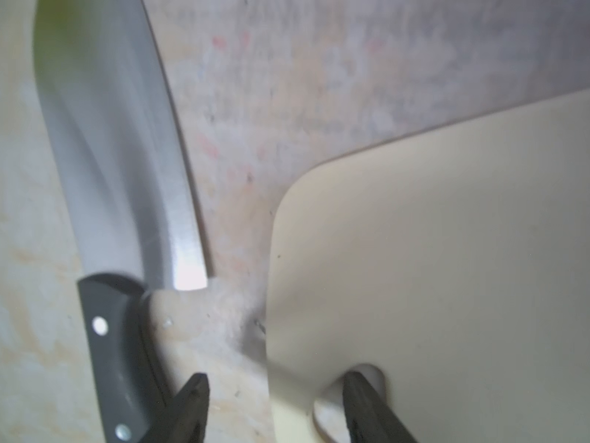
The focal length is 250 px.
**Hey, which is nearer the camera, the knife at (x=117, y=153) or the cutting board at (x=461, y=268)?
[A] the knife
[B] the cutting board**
[B]

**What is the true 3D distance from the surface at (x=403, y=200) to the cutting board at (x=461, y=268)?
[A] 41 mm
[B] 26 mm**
[B]

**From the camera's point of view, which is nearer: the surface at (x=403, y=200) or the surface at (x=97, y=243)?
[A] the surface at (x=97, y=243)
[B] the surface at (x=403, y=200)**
[B]

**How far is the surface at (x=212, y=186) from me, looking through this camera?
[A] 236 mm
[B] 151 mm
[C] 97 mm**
[C]

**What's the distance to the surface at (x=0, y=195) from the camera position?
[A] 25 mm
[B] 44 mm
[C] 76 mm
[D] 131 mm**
[D]

